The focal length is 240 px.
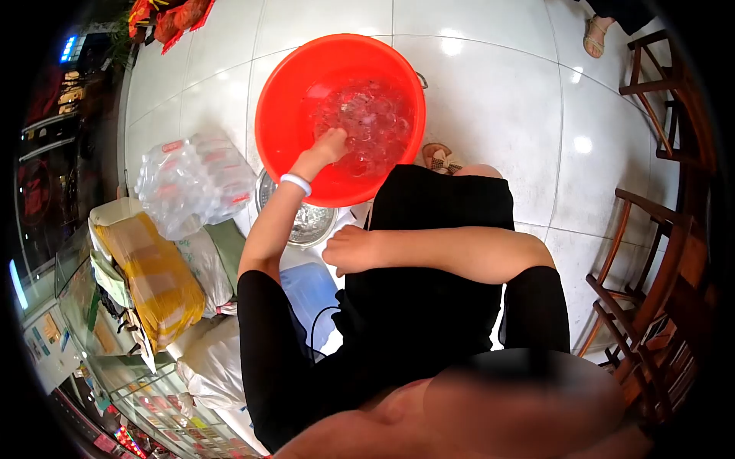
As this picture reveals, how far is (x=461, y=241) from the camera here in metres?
0.264

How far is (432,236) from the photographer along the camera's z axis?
27.6 cm

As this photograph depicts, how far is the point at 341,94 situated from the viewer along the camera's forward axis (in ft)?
1.802

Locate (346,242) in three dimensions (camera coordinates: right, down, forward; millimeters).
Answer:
(-26, 17, 326)

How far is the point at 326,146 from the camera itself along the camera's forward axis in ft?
1.317

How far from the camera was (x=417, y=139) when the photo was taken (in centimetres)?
37.8

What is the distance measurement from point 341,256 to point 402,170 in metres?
0.155

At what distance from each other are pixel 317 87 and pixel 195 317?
87.9 cm

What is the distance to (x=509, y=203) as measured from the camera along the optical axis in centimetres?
30.6

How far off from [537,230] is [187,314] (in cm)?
123.1

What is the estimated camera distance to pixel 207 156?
0.691m

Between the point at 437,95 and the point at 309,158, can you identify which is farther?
the point at 437,95

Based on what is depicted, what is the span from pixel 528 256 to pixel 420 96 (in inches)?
12.03

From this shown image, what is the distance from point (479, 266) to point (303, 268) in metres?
0.737

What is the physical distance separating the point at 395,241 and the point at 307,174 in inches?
7.71

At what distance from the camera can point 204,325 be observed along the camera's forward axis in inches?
31.07

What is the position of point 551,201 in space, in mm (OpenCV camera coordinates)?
(619, -95, 599)

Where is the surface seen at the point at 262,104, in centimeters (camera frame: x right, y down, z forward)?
(-22.7, -27.5, 42.7)

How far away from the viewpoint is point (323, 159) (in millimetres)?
397
